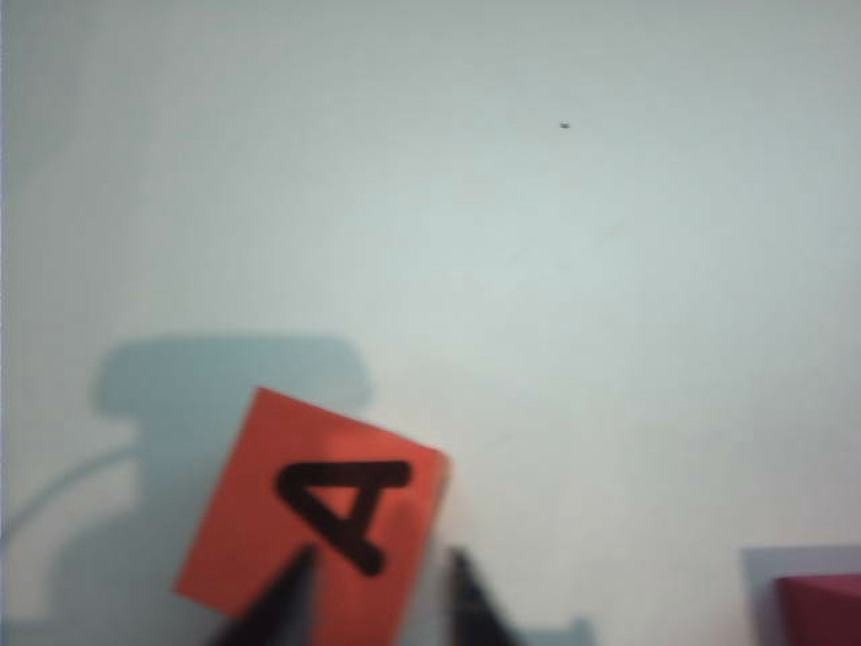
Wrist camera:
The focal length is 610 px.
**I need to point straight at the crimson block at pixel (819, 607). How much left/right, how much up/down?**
Right by 108 mm / down by 63 mm

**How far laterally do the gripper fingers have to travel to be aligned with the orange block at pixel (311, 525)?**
Left by 21 mm

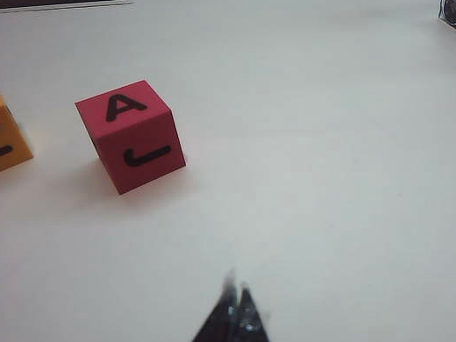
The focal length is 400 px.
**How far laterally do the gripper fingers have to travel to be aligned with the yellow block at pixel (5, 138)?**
Left by 191 mm

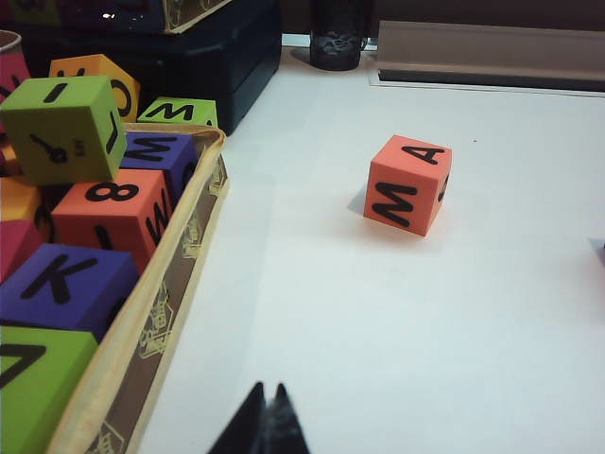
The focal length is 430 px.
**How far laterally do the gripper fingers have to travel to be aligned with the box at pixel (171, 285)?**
Left by 70 mm

